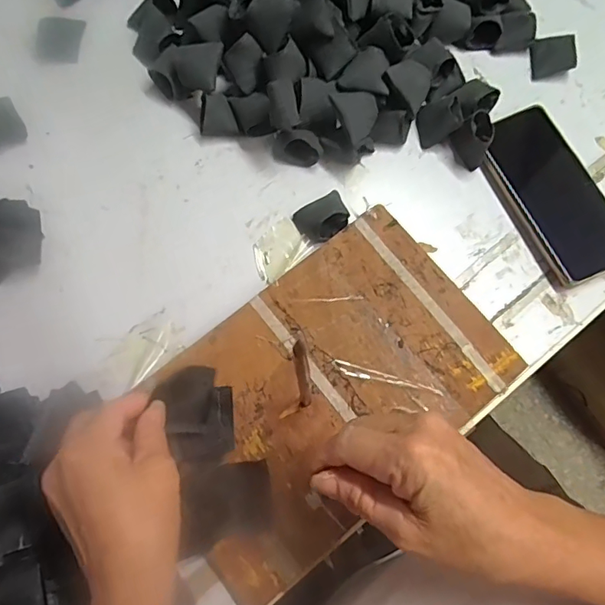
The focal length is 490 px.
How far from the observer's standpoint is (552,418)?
113.1 cm

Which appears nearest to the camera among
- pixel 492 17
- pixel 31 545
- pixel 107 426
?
pixel 107 426

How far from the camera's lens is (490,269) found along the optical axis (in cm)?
41.8

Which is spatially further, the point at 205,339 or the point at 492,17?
the point at 492,17

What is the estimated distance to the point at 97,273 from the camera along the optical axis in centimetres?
41.2

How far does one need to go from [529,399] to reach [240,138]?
3.226ft

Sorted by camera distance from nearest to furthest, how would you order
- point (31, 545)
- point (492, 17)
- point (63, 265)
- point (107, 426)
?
point (107, 426), point (31, 545), point (63, 265), point (492, 17)

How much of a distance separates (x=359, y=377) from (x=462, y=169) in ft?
0.70

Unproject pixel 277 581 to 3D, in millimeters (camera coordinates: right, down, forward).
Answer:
(-17, 194, 344)

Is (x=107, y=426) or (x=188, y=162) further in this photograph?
(x=188, y=162)

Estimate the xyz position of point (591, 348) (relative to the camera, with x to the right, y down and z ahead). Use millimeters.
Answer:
(564, 90, 963)

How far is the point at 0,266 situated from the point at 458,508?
1.236 feet

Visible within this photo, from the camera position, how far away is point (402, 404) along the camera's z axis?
1.230 feet

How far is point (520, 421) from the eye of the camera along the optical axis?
3.663 feet

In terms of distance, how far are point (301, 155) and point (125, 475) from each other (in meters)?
0.29

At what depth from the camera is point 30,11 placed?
474mm

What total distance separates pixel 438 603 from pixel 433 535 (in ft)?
0.32

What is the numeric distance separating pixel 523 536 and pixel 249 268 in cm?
27.3

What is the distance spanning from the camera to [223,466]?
1.176 feet

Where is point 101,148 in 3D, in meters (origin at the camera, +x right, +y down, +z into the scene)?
(-0.179, -0.137, 0.441)

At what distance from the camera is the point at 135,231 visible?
0.42 meters

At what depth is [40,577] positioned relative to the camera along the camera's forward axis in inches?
13.30

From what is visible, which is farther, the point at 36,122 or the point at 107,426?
the point at 36,122
